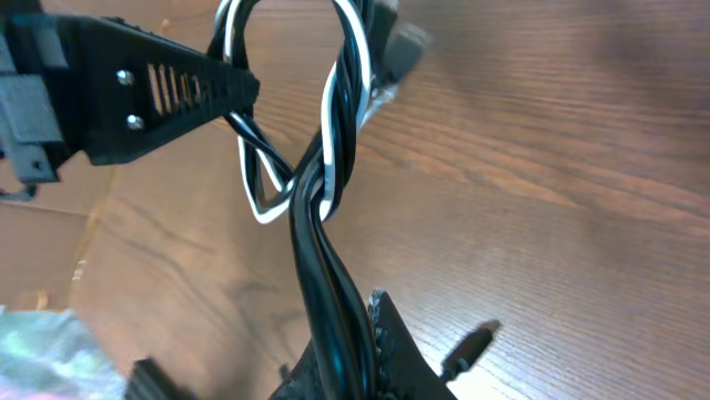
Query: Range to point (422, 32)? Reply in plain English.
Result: From the viewpoint of this photo, point (422, 32) is 414 mm away.
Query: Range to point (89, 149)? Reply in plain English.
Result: From the viewpoint of this photo, point (89, 149) is 170 mm away.
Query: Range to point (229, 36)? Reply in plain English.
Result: From the viewpoint of this photo, point (229, 36) is 194 mm away.
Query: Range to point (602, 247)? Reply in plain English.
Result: From the viewpoint of this photo, point (602, 247) is 277 mm away.
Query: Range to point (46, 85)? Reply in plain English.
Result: From the viewpoint of this photo, point (46, 85) is 145 mm away.
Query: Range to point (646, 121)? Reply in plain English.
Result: From the viewpoint of this photo, point (646, 121) is 278 mm away.
